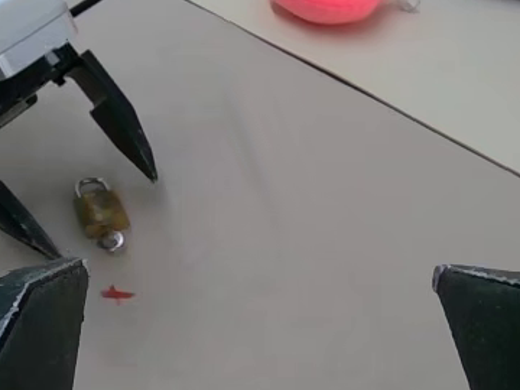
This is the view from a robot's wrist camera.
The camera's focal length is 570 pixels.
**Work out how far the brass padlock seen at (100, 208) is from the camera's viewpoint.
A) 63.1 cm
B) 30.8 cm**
B

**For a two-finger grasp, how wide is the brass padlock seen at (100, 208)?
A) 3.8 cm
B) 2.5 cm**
B

